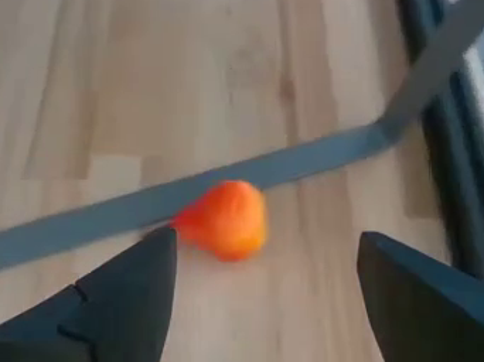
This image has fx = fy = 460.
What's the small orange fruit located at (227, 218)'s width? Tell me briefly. Roughly 1.3 inches.
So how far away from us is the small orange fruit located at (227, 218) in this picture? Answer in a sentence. Its depth is about 6.7 inches.
